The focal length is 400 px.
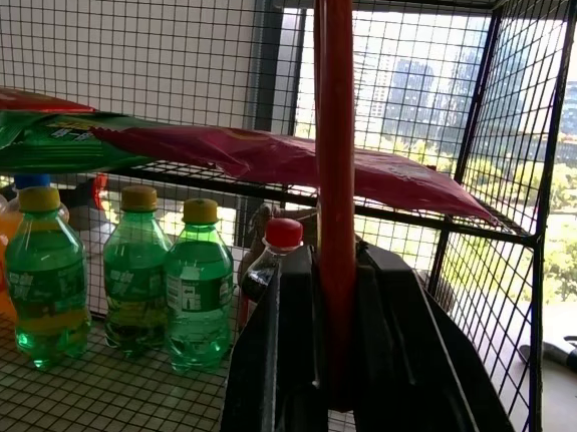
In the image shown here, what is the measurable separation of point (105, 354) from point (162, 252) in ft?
0.393

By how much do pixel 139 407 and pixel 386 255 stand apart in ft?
1.015

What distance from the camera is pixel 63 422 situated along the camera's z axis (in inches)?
11.48

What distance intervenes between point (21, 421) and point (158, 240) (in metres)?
0.167

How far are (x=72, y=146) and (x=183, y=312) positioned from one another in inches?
8.05

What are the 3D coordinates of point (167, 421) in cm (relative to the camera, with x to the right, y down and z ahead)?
(-9.5, 16.0, 30.4)

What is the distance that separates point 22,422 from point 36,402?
0.83 inches

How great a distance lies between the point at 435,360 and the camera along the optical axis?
0.197 ft

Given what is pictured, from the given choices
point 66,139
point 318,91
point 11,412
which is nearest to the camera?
point 318,91

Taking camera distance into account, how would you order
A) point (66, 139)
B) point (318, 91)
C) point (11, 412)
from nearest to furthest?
point (318, 91) < point (66, 139) < point (11, 412)

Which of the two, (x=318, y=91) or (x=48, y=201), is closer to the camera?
(x=318, y=91)

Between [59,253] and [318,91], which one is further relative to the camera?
[59,253]

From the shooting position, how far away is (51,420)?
29.3 cm

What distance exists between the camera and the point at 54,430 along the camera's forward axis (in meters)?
0.285

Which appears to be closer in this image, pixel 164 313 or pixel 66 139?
pixel 66 139

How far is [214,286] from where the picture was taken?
33.2cm

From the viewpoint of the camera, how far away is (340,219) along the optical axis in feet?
0.228

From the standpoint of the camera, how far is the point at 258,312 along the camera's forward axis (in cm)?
7.0

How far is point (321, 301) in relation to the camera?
0.236ft

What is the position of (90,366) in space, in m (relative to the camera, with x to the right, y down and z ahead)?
(-0.179, 0.136, 0.354)

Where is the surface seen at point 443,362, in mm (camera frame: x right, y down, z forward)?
(24, 22, 60)

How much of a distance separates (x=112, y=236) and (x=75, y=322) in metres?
0.081

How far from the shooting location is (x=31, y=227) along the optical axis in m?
0.321
